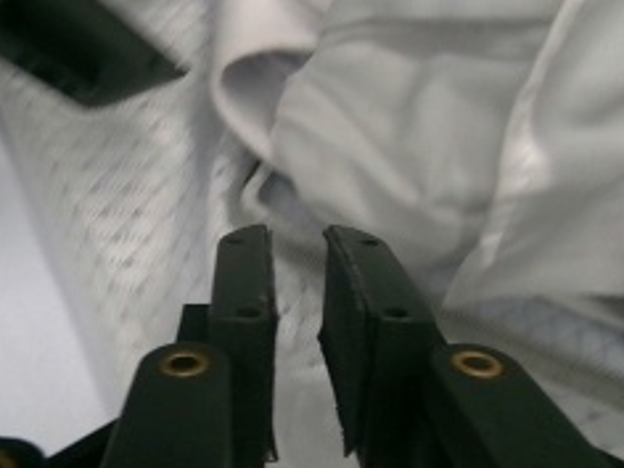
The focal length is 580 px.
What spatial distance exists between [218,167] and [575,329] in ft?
0.297

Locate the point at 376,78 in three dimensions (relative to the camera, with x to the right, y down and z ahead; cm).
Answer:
(1.4, -3.4, 13.1)

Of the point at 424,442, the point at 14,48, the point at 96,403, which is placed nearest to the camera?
the point at 424,442

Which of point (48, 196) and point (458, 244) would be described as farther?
point (48, 196)

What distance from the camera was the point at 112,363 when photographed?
0.131m

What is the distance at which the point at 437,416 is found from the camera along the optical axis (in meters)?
0.068

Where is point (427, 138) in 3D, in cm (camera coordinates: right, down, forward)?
(2.4, -2.0, 12.9)

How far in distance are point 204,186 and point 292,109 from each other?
0.041 meters

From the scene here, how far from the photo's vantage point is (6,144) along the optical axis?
14.9 centimetres

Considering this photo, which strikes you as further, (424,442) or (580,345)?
(580,345)

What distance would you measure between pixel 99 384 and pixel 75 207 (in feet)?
0.154

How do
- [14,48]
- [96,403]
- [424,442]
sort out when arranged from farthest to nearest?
[96,403], [14,48], [424,442]

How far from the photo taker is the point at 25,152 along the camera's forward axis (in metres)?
0.149

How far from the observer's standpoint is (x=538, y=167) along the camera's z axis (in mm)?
119

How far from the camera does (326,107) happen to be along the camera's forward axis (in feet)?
0.402

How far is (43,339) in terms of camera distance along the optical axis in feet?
0.429

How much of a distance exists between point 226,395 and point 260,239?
3.8 centimetres

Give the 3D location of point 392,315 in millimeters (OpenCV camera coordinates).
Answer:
(10, 11, 78)

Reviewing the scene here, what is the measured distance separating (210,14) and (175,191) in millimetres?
56

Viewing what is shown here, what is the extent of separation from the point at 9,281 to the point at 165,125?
0.059m

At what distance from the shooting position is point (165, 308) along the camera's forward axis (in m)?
0.138

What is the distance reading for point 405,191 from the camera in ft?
0.383
